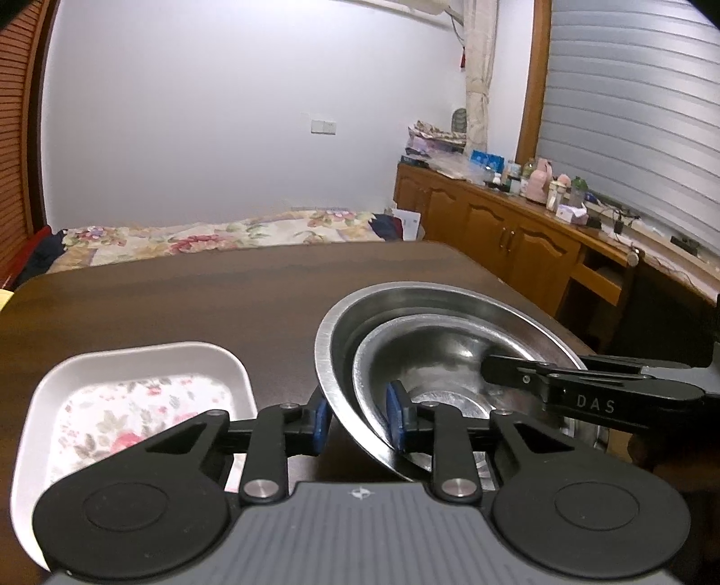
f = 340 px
Between the small bowl seen at (450, 355) and the big bowl seen at (328, 360), the nearer to the camera turns out to be the big bowl.
Comparing the white flowered tray seen at (134, 365) and the dark table seen at (179, 296), the smaller distance from the camera belongs to the white flowered tray.
The distance from the camera to point (313, 115) comes out to 1.886 meters.
Between point (556, 175) and point (441, 339), the one that comes first in depth is point (441, 339).
Measured in 3D, the distance from the small bowl seen at (450, 355) to the dark table seen at (179, 296) is 0.268 meters.
